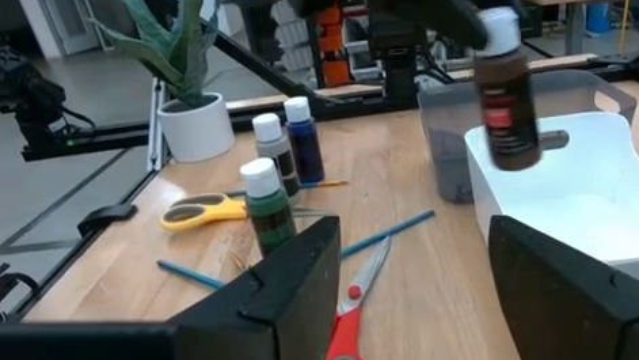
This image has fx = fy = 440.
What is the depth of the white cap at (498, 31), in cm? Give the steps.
Actual size: about 2.7 cm
Endpoints: (498, 7), (498, 55)
Size in the image = 55 - 7 = 48 px
Distance = focal length * actual size / size in the image = 440 * 2.7 / 48 = 24.8 cm
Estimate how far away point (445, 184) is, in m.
0.436
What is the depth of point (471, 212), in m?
0.418
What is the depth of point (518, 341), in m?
0.089
